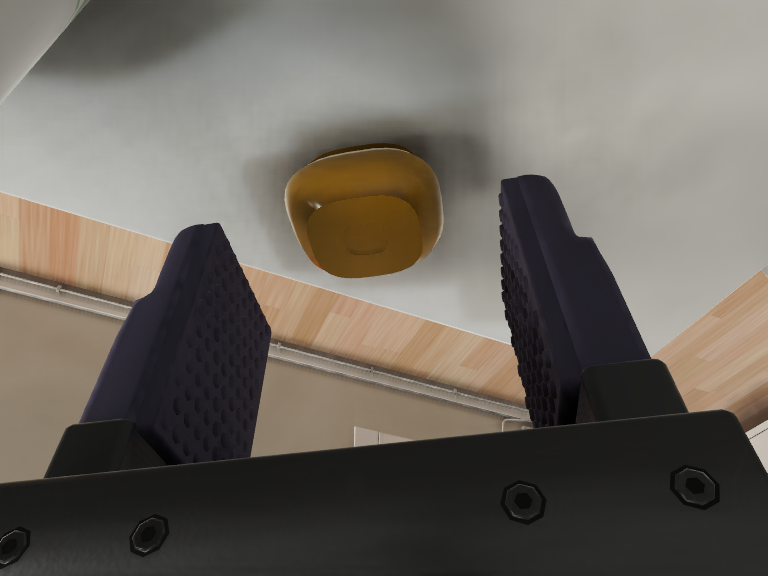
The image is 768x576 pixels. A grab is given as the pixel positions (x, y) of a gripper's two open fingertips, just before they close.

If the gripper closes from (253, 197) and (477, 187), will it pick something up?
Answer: Yes

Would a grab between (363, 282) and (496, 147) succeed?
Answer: No

